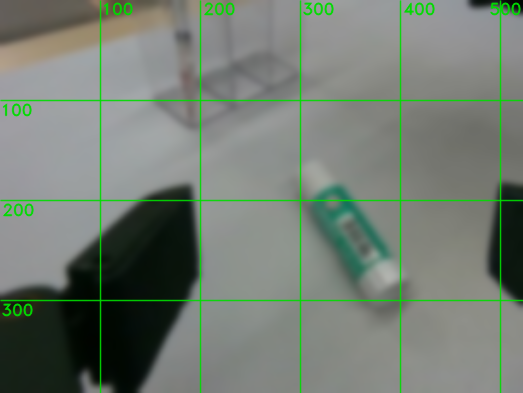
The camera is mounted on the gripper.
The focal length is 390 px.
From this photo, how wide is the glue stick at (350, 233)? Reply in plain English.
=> Approximately 0.022 m.
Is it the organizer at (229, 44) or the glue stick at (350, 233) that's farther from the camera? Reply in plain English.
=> The more distant is the organizer.
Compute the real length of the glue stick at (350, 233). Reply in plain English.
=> close to 0.098 m
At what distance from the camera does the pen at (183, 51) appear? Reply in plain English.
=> Close to 0.259 m.
